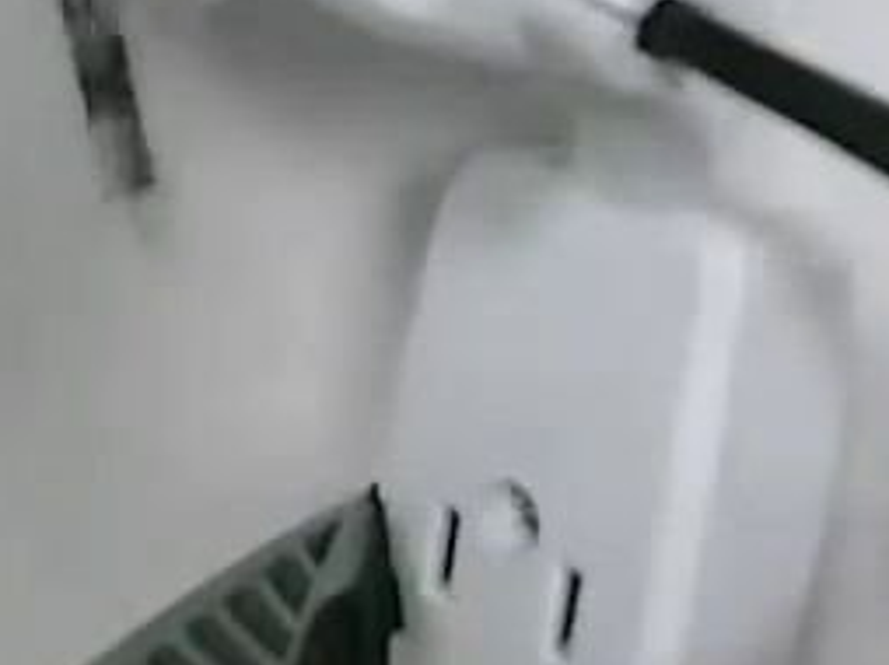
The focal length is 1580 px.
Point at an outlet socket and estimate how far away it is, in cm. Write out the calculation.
Position in the image: (600, 439)
Endpoints: (378, 483), (817, 568)
Apparent size = √((817 − 378)² + (568 − 483)²) = 447 px
Real size ≈ 4.0 cm
Depth = focal length × real size ÷ apparent size = 1580 × 4.0 ÷ 447 = 14.1 cm
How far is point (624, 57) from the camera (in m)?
0.125
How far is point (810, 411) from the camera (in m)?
0.135
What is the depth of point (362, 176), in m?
0.163
